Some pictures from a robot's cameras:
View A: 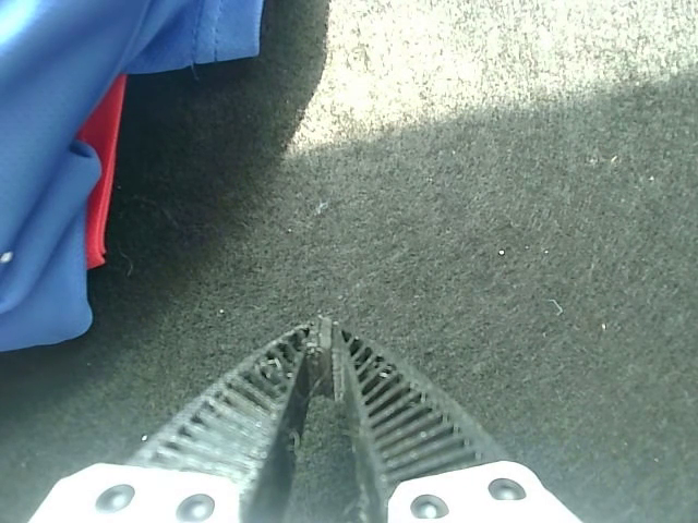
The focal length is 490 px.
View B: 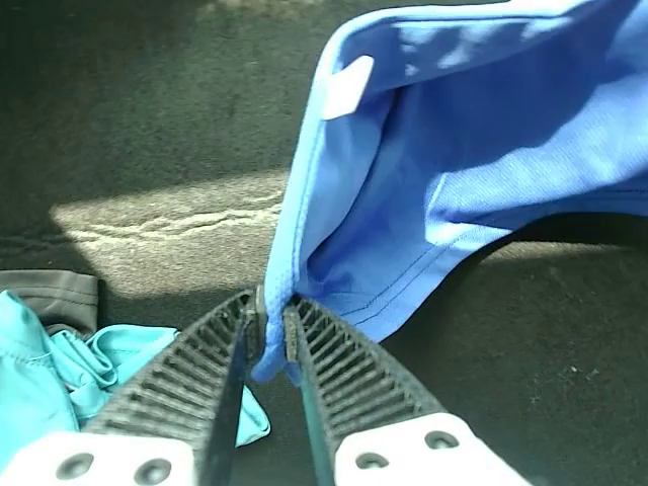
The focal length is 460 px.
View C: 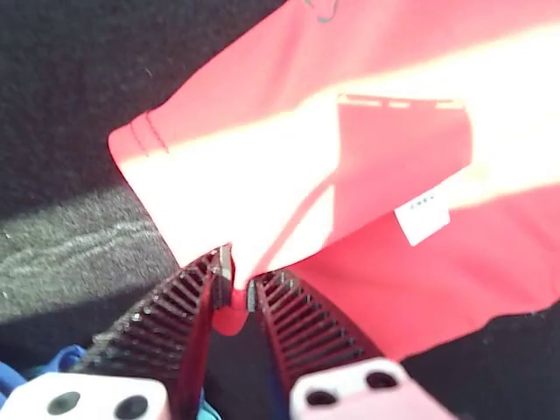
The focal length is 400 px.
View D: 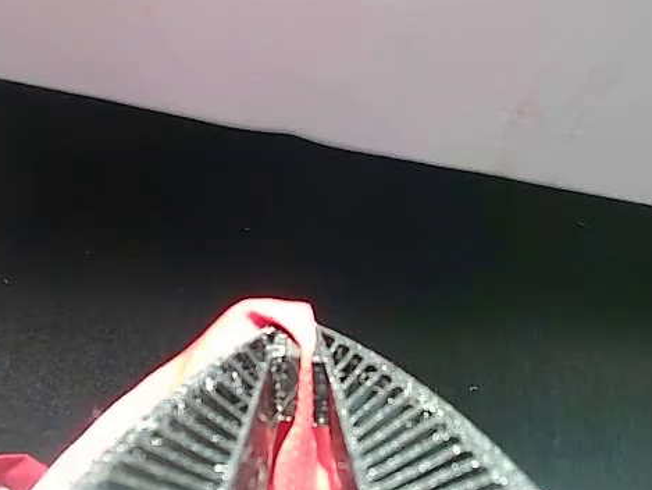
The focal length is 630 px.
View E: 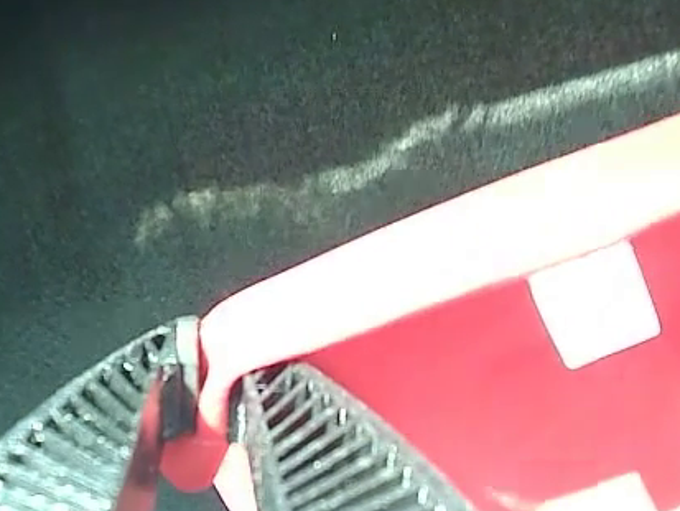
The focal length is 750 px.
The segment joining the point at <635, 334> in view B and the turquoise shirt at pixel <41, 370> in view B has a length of 35 cm.
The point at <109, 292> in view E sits 23 cm from the camera.
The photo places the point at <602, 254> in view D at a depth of 41 cm.
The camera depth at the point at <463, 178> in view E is 22 cm.
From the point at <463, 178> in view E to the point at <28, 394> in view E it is 15 cm.
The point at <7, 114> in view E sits 24 cm from the camera.
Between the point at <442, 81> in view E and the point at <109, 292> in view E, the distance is 12 cm.
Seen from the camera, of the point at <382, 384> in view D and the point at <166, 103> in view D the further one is the point at <166, 103> in view D.
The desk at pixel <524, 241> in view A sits 16 cm from the camera.
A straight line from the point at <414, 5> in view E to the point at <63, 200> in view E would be 13 cm long.
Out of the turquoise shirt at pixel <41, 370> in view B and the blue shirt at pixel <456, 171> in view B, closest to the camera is the blue shirt.
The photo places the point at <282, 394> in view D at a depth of 12 cm.
